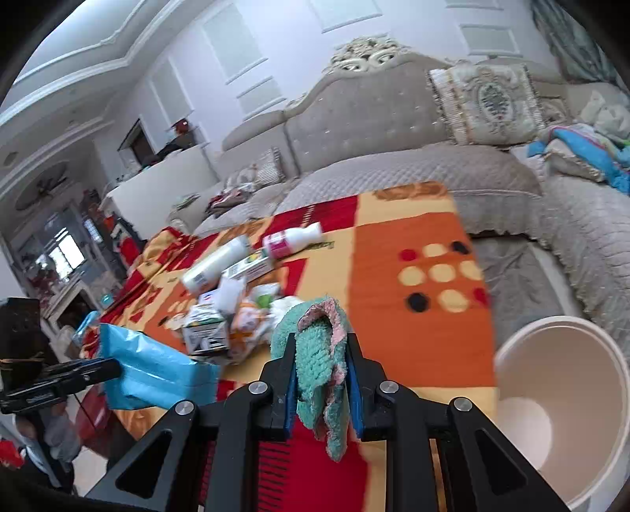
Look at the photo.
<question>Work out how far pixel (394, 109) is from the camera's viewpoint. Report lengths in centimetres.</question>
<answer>116.5 centimetres</answer>
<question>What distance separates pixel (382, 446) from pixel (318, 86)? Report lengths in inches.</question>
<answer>76.1 inches</answer>
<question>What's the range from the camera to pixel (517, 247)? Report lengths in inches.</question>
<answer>33.3 inches</answer>
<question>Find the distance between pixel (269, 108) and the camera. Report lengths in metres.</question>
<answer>1.654 metres</answer>
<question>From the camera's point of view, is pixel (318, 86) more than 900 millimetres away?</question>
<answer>yes</answer>
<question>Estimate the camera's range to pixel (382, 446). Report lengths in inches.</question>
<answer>6.2 inches</answer>
